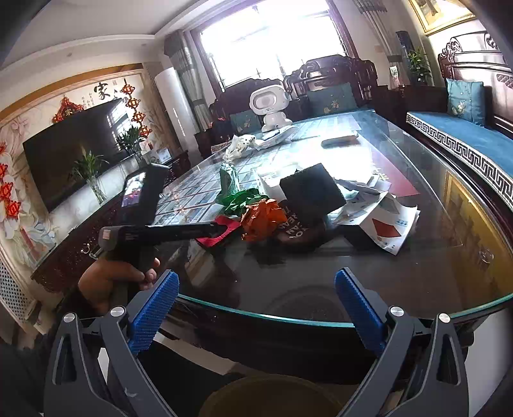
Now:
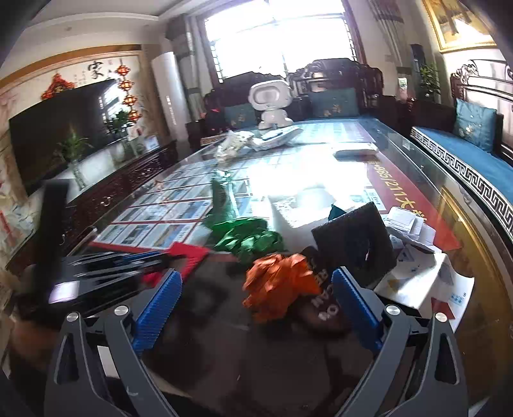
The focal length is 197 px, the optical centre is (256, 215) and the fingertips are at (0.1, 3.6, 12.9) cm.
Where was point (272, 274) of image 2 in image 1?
[255, 210]
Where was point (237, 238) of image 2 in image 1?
[238, 203]
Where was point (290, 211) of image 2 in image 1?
[271, 179]
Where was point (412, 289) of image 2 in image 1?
[358, 216]
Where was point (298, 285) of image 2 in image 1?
[271, 215]
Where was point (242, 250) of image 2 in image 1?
[241, 209]
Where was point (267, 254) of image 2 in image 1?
[254, 203]
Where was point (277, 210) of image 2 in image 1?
[263, 181]
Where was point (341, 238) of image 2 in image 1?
[298, 186]
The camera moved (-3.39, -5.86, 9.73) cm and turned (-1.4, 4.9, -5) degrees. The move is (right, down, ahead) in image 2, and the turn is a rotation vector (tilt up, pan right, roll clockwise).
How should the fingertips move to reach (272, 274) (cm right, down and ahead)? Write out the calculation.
Same point in image 1: (255, 210)
Lens distortion: small
Without the rotation = (255, 210) rotated by (1.4, -4.9, 5) degrees = (239, 204)
Disparity in y = 204 − 274 = -70 px
Pixels from centre = 204 − 215 = -11 px
Depth = (focal length × move down − pixels from centre × move ahead) / disparity = (197 × (-5.86) − (-11) × 9.73) / (-70) = (-1154.42 − (-107.03)) / (-70) = -1047.39 / (-70) = 15.0 cm
Right of the camera ≈ 1.3 cm
Down from the camera ≈ 4.6 cm
From the fingertips = (right, down, depth) − fingertips = (1.3, 4.6, 15.0) − (0.1, 3.6, 12.9) = (1.2, 1.0, 2.1) cm
Between the fingers? no
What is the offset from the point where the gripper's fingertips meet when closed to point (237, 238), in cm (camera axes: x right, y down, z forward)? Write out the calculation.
Same point in image 1: (238, 203)
Lens distortion: small
Without the rotation = (238, 203) rotated by (1.4, -4.9, 5) degrees = (222, 196)
Disparity in y = 196 − 238 = -42 px
Pixels from centre = 196 − 215 = -19 px
Depth = (focal length × move down − pixels from centre × move ahead) / disparity = (197 × (-5.86) − (-19) × 9.73) / (-42) = (-1154.42 − (-184.87)) / (-42) = -969.55 / (-42) = 23.1 cm
Right of the camera = (x − centre x) × depth / focal length = (237 − 256) × 23.1 / 197 = -2.2 cm
Down from the camera = (y − centre y) × depth / focal length = (238 − 215) × 23.1 / 197 = 2.7 cm
From the fingertips = (right, down, depth) − fingertips = (-2.2, 2.7, 23.1) − (0.1, 3.6, 12.9) = (-2.3, -0.9, 10.2) cm
Between the fingers? no
